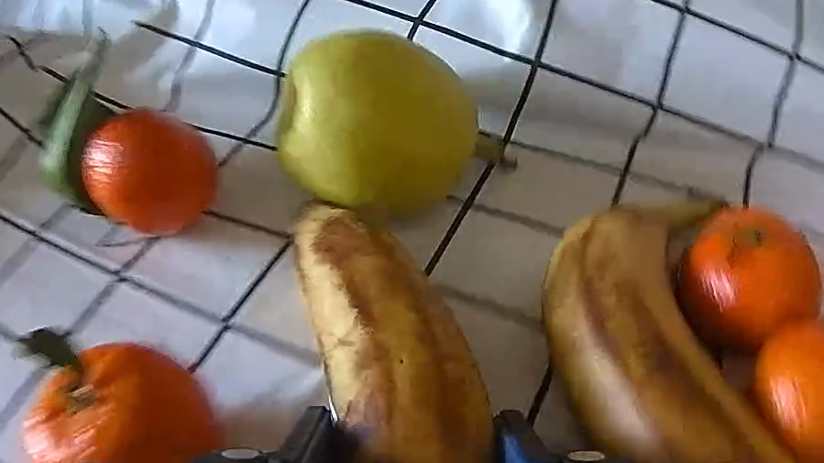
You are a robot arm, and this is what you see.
How about the green apple at (369, 118), does it exceed 100 millimeters across? Reply YES or NO.
NO.
How far is it from the leafy orange at (146, 169) over to the green apple at (369, 118)?
Roughly 73 millimeters.
